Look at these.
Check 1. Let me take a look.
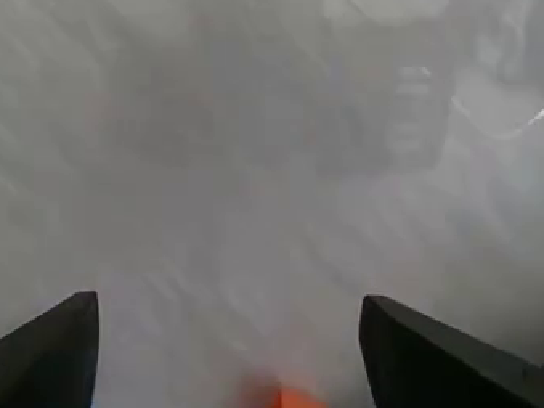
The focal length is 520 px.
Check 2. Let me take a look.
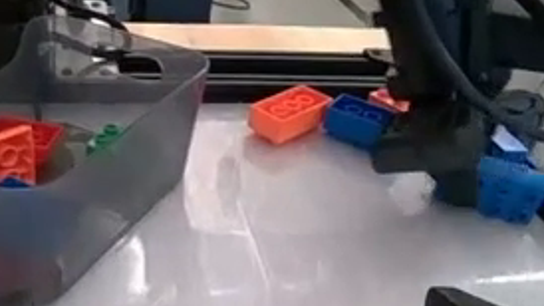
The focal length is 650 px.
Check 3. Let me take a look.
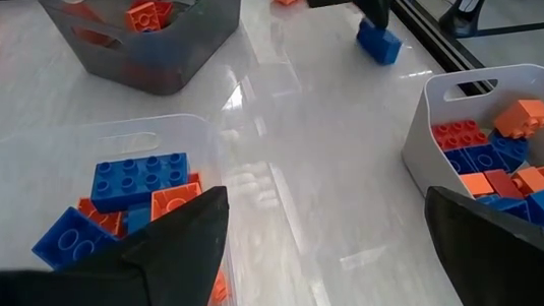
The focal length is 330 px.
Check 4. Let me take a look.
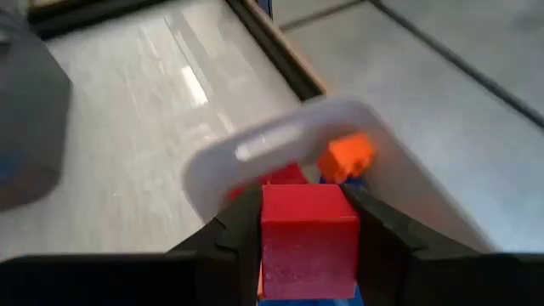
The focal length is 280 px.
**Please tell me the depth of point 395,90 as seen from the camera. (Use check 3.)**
~15.1 inches

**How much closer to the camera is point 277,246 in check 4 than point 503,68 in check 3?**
8.0 inches

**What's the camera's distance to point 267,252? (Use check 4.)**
~3.2 inches

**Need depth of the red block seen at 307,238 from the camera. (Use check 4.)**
~3.1 inches

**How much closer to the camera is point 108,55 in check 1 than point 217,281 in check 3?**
2.9 inches

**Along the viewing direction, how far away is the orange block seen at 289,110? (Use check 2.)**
~20.3 inches

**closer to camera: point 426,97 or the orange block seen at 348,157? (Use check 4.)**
the orange block seen at 348,157

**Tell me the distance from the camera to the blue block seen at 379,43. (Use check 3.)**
~16.0 inches

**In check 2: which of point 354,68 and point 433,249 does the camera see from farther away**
point 354,68

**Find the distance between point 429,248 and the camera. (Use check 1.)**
~6.4 inches

